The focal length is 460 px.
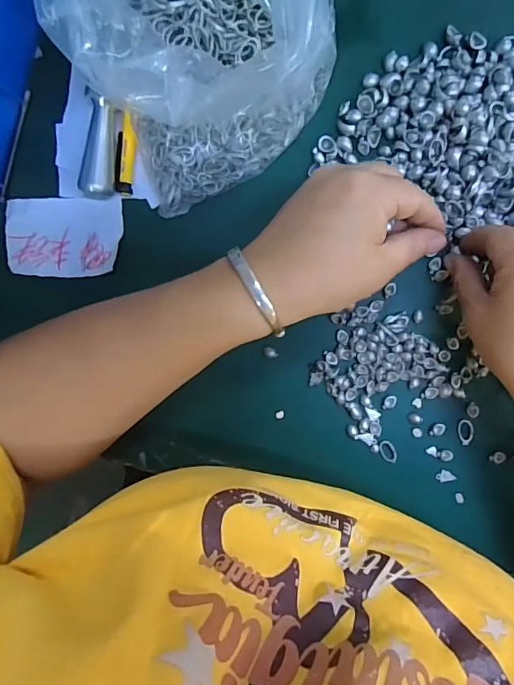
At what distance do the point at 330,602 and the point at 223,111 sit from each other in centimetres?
27.7

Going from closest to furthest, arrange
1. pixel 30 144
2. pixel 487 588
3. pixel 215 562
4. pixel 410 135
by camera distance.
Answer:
1. pixel 215 562
2. pixel 487 588
3. pixel 410 135
4. pixel 30 144

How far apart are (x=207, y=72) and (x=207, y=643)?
0.957 feet

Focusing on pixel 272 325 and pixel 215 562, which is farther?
pixel 272 325

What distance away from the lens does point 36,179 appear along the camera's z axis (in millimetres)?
340

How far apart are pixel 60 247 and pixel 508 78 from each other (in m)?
0.314

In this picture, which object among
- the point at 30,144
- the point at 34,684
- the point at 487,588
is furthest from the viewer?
the point at 30,144

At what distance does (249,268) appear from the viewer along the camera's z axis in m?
0.233

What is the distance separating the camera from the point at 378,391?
315 millimetres

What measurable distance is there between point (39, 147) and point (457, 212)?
292 millimetres

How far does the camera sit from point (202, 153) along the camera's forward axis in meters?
0.296

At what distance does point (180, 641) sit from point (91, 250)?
0.804 feet

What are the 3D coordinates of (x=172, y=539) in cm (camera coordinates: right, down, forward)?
(-3.2, 7.8, 19.0)

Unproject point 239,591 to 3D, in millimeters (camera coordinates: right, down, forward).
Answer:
(-5, 100, 189)

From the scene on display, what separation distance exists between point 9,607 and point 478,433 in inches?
11.13

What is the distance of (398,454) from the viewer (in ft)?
1.045

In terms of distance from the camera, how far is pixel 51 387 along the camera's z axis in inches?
9.62

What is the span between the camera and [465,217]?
0.297 m

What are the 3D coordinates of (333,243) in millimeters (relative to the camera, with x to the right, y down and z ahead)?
(39, -49, 222)

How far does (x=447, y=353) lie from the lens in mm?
309

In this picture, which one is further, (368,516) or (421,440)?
(421,440)

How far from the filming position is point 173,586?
0.568ft
